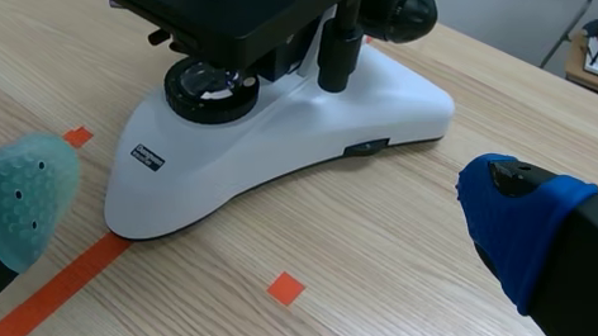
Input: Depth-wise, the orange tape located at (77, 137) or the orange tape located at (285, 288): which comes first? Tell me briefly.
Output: The orange tape located at (285, 288), it seems.
